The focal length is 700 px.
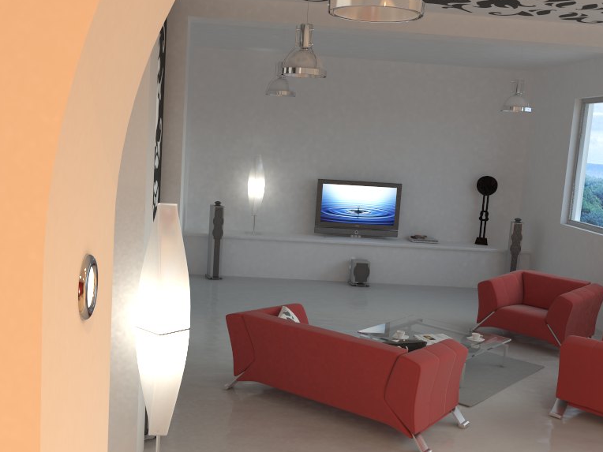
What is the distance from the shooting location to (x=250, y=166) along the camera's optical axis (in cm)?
1129

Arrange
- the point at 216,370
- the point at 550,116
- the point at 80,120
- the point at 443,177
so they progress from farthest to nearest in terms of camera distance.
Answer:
the point at 443,177 > the point at 550,116 > the point at 216,370 > the point at 80,120

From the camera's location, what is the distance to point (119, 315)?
4267mm

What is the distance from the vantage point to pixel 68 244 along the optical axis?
3.13 feet

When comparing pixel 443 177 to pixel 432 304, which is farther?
pixel 443 177

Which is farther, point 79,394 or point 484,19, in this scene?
point 484,19

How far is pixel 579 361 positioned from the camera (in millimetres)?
5857

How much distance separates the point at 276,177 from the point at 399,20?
8.47 meters

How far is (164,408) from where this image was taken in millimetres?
4067

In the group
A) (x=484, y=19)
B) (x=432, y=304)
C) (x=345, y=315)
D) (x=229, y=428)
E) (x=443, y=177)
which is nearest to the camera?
(x=229, y=428)

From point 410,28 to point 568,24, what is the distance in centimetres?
161

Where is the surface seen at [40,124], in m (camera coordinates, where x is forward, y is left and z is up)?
(0.81, 0.30, 0.12)

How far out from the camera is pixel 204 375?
6.36 meters

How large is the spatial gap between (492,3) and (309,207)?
5.60m

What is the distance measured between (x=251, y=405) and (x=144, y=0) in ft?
16.5

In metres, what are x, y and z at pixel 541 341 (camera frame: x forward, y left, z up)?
(8.31, -2.83, -1.37)

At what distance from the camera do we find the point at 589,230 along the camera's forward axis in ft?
31.5

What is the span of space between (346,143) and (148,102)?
747 centimetres

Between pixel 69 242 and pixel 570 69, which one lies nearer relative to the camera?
pixel 69 242

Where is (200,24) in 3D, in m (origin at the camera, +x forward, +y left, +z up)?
(8.57, 1.23, 2.47)

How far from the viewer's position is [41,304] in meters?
0.84

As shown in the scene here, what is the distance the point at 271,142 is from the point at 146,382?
757cm

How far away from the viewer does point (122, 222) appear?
4.20 meters
